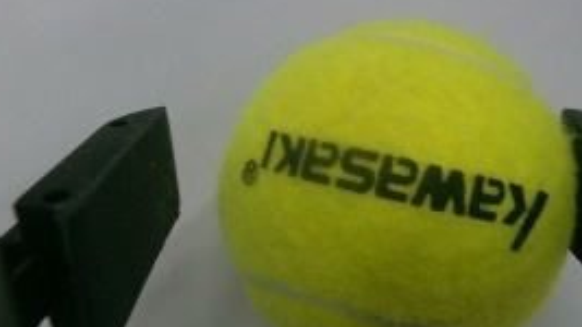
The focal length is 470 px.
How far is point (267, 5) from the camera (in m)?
0.147
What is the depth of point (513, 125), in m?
0.069
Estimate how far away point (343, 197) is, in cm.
6.4
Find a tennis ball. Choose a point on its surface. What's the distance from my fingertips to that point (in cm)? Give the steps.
Where the fingertips would meet: pixel (351, 155), depth ≈ 10.8 cm
Tennis ball: pixel (397, 177), depth ≈ 6.3 cm
Forward = object depth - fingertip depth = 6.3 - 10.8 = -4.5 cm
Right of the fingertips ≈ 0.4 cm
Down from the fingertips ≈ 0.5 cm
Straight-line distance = sqrt(forward^2 + right^2 + down^2) = sqrt((-4.5)^2 + 0.4^2 + 0.5^2) = 4.5 cm
